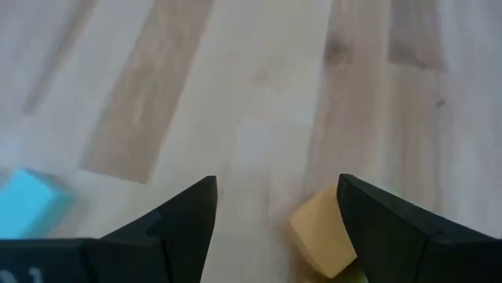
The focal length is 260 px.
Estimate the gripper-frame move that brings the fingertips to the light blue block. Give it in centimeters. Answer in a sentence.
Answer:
Your fingertips get to the light blue block if you move the hand 12.4cm left, 1.9cm down and 1.7cm forward.
